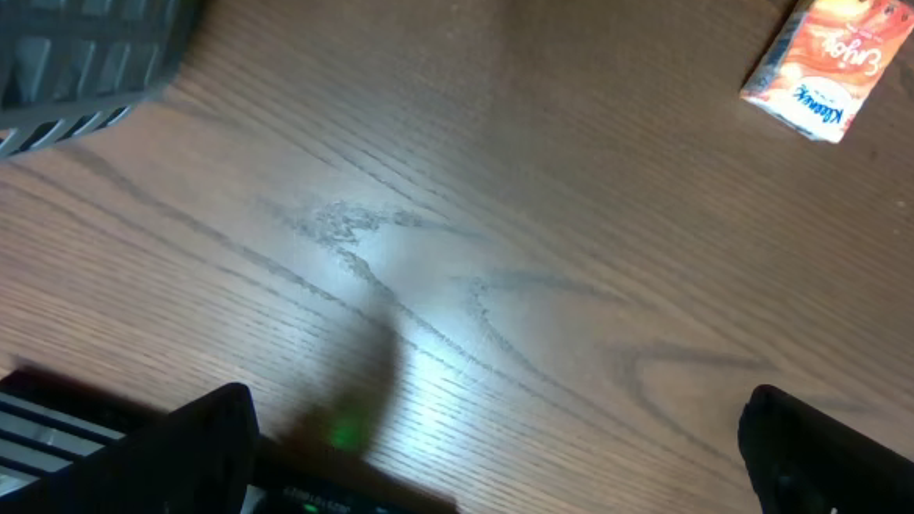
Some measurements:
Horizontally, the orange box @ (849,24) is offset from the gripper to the right.
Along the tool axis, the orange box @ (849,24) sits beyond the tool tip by 8.0 inches.
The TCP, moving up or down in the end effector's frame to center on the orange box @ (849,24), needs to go 2.2 inches up.
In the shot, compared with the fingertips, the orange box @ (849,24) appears higher.
